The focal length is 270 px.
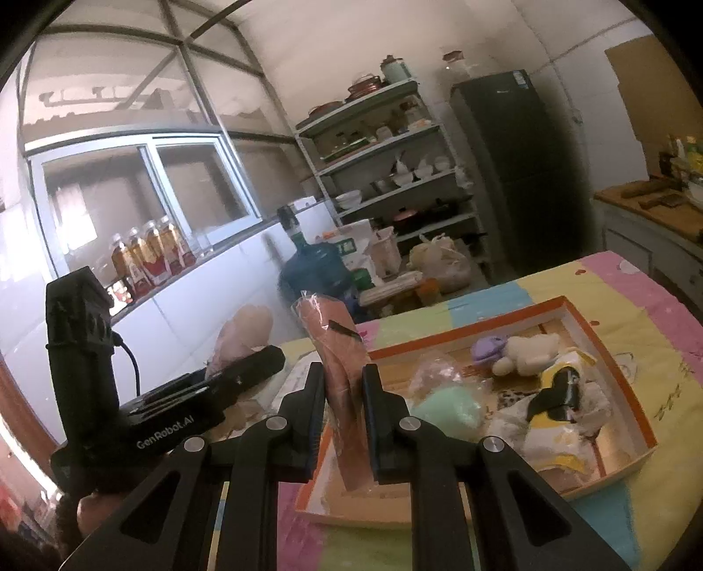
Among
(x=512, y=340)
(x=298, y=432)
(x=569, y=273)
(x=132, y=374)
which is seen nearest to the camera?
(x=298, y=432)

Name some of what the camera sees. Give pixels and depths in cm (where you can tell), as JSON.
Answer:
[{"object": "orange-rimmed tray", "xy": [630, 397]}, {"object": "pink plastic-wrapped soft packet", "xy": [341, 352], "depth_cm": 12.3}, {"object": "purple hat", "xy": [488, 351], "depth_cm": 24.6}]

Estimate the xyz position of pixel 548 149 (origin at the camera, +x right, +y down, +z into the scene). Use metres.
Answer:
(1.325, -0.987, 1.185)

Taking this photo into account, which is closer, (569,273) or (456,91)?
(569,273)

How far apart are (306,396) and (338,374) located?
0.023 metres

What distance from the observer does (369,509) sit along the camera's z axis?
0.185m

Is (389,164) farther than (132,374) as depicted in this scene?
Yes

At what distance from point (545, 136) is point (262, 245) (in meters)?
1.843

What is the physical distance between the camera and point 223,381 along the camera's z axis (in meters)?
0.139

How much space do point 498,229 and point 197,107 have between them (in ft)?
7.454

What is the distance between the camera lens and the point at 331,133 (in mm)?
1963

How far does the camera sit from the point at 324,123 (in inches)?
68.48

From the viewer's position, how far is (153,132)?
703 millimetres

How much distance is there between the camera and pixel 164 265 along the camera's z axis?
2.072 feet

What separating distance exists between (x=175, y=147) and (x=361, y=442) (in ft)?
4.260

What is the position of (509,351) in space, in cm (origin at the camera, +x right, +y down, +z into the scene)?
(16.3, 5.1, 23.1)

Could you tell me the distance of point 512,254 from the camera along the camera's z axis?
172.9 cm

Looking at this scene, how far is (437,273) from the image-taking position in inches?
41.17
